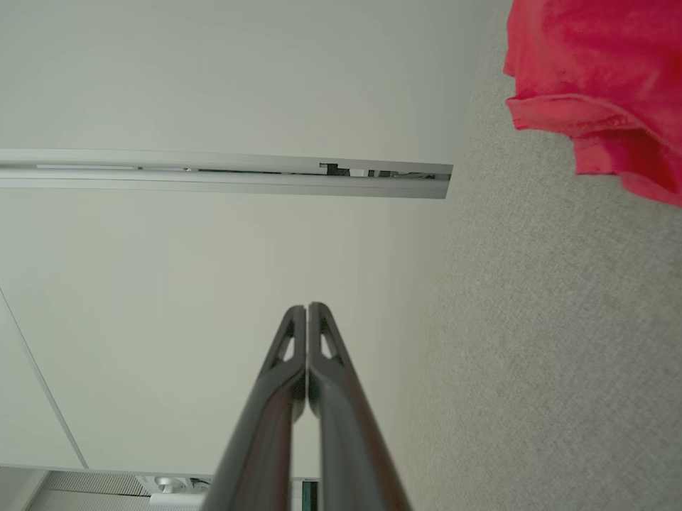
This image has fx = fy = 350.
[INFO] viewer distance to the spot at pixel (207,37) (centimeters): 53
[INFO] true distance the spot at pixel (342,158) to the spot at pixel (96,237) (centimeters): 50
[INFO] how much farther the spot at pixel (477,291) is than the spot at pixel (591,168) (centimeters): 11
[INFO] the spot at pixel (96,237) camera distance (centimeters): 65
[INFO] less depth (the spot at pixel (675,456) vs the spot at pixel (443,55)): spot at pixel (675,456)
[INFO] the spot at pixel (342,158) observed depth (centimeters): 64
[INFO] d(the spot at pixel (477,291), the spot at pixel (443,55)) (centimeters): 44
